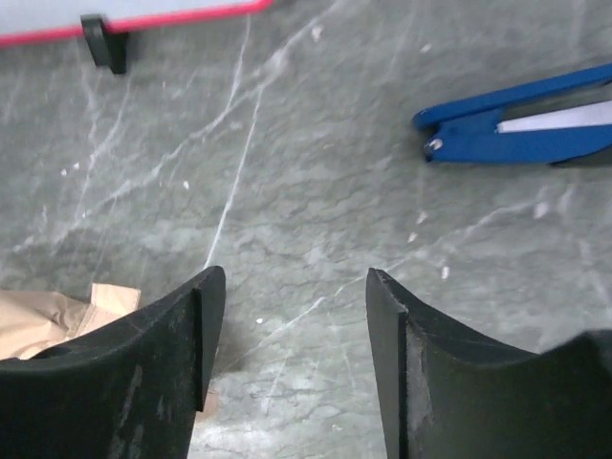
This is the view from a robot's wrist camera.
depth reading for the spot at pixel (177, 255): 0.293 m
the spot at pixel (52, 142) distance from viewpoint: 0.306 m
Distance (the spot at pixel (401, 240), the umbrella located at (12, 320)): 0.239 m
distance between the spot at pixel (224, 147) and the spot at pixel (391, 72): 0.128 m
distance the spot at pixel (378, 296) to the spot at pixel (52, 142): 0.292 m
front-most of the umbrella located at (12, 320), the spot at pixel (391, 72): The umbrella located at (12, 320)
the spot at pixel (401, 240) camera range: 0.279 m
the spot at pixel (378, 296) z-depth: 0.121 m
